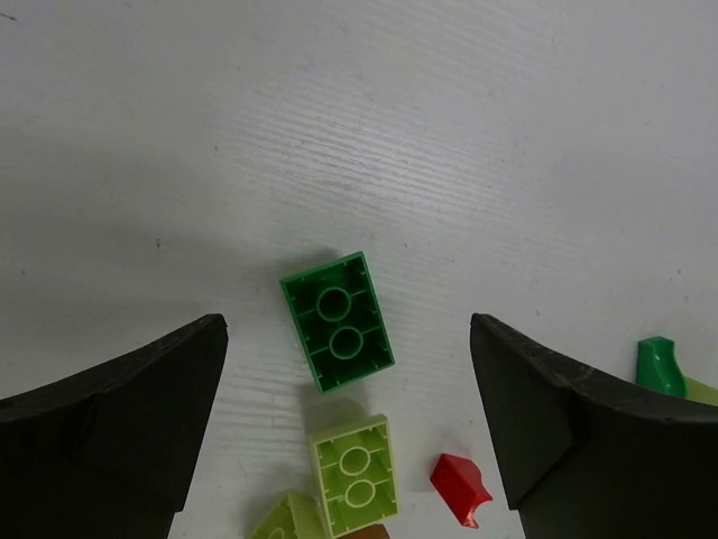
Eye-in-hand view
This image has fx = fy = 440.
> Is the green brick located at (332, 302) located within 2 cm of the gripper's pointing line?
Yes
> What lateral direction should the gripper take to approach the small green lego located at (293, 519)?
Left
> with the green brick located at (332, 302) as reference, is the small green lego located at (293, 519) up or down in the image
Down
